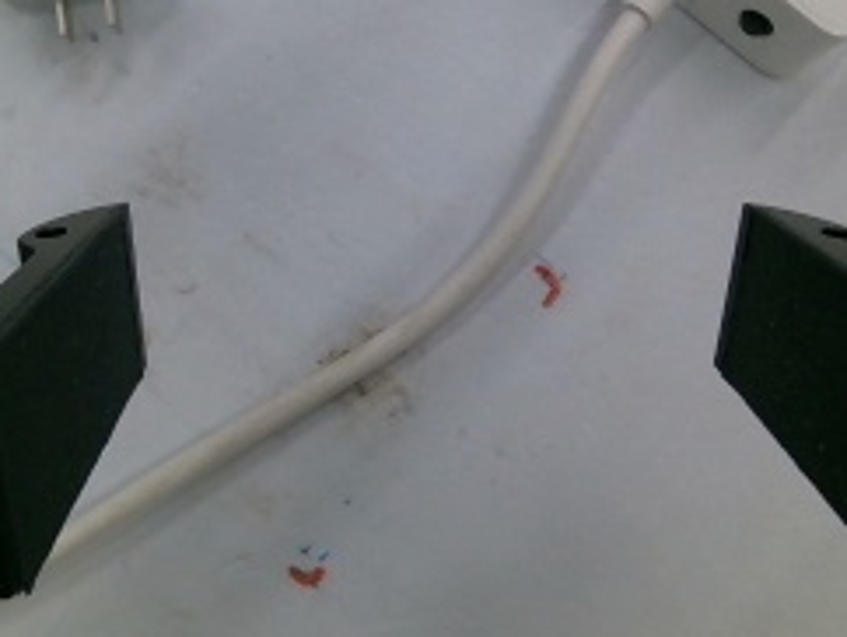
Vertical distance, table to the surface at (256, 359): 0.0 cm
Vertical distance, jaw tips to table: 8.7 cm
